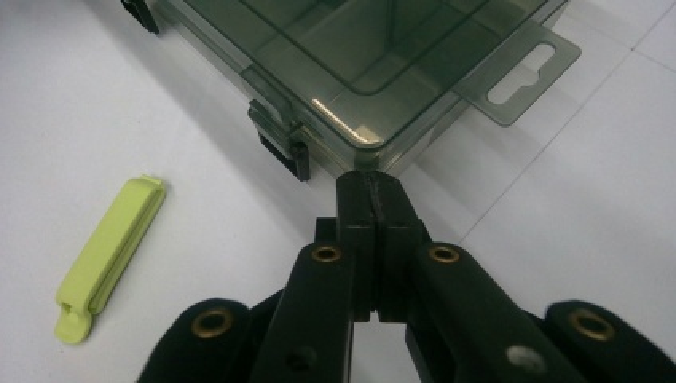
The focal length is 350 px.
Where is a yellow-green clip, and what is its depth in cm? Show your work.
Location: (88, 284)
Opposite edges: (86, 246), (123, 267)
Span in the image = √((123 − 86)² + (267 − 246)²) = 43 px
True span ≈ 1.5 cm
Depth = focal length × true span ÷ span in the image = 350 × 1.5 ÷ 43 = 12.2 cm
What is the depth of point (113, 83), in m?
0.17
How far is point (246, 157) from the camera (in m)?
0.15
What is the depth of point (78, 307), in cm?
12.2
